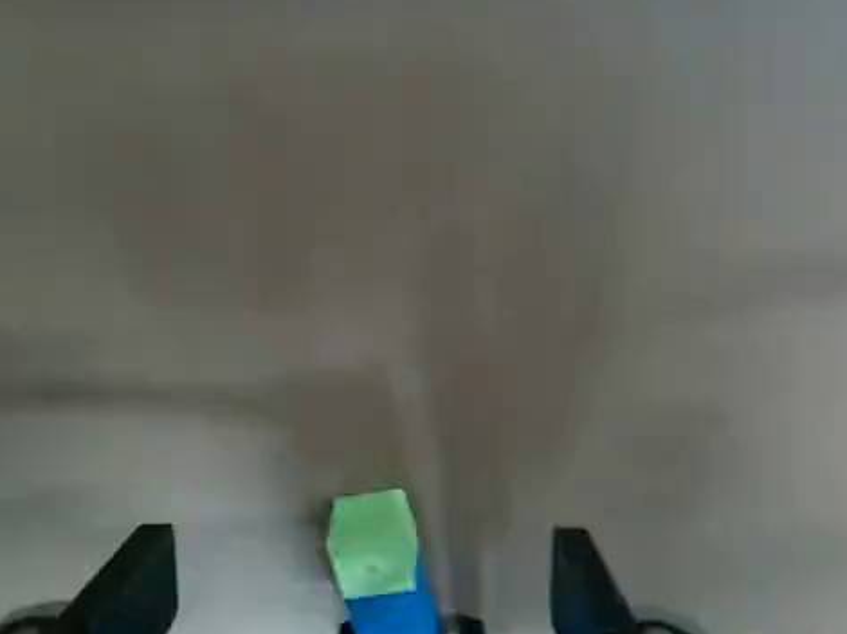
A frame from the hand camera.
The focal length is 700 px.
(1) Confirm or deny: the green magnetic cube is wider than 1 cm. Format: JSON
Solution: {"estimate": true}
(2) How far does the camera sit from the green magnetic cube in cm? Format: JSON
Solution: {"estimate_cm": 17}
